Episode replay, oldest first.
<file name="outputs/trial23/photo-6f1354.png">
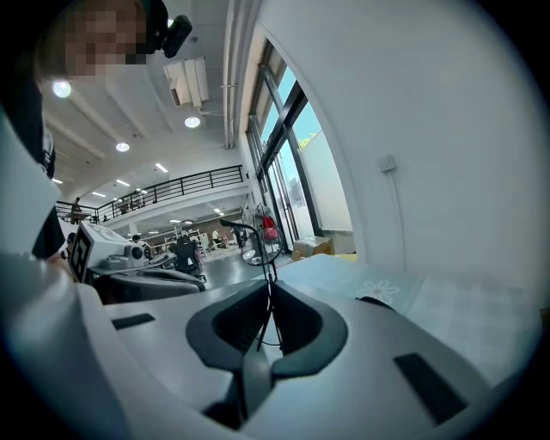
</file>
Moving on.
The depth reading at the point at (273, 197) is 3.50 m.
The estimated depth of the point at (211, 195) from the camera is 4.63 m.
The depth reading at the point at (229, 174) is 4.78 m.
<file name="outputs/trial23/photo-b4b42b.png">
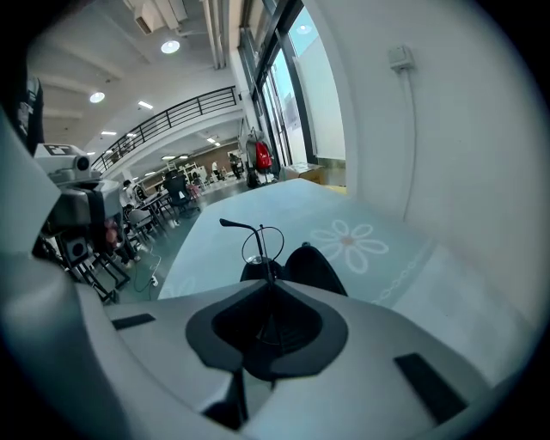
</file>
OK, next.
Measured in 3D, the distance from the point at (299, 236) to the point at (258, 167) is 2.89 m.
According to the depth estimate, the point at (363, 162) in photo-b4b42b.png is 0.56 m from the camera.
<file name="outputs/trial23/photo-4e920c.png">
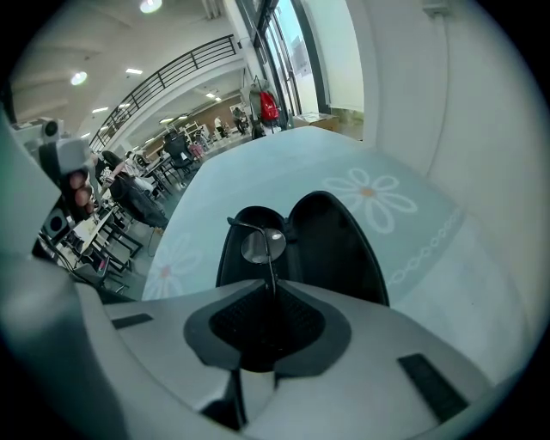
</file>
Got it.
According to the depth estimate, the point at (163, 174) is 2.90 m from the camera.
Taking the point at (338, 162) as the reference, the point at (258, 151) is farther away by 0.19 m.
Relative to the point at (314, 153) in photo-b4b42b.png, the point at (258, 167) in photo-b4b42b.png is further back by 1.38 m.
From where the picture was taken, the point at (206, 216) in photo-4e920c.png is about 0.26 m away.
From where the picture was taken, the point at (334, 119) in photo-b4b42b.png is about 1.00 m away.
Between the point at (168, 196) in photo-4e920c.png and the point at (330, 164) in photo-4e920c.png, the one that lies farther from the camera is the point at (168, 196) in photo-4e920c.png.
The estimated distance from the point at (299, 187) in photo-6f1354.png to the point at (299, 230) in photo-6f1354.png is 0.88 m.
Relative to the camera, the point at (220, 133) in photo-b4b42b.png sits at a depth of 4.11 m.
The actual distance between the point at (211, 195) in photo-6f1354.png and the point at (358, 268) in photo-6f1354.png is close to 5.04 m.
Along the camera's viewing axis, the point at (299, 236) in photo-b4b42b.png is 0.30 m out.
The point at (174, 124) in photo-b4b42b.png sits 3.22 m from the camera.
